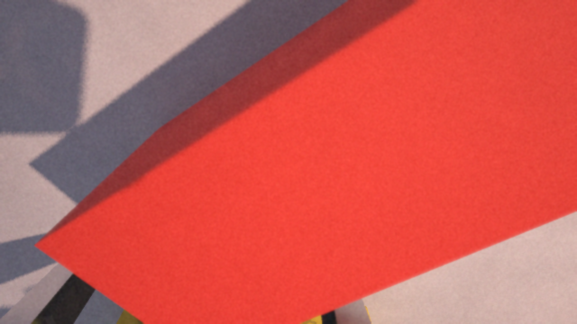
1. Tell me whether the block at 341,166 is closer to the camera than point 105,2. (Y/N)
Y.
2. What's the straight distance from point 24,81 over to the block at 341,166? Answer in a sentence.
In the real scene, point 24,81 and the block at 341,166 are separated by 92 mm, point to point.
3. Which of the two, point 24,81 or point 89,319, is further from the camera? Answer in a sentence.
Out of point 24,81 and point 89,319, the one further from the camera is point 89,319.
4. Tell me which of point 427,296 and point 90,67 is more distant from the lens. Answer in a sentence.
Of point 427,296 and point 90,67, the more remote from the camera is point 427,296.
5. Range to point 187,22? Answer in a sentence.
In this image, the depth of point 187,22 is roughly 72 mm.
6. Quick one: depth of point 242,30? Answer in a sentence.
Relative to the camera, point 242,30 sits at a depth of 73 mm.
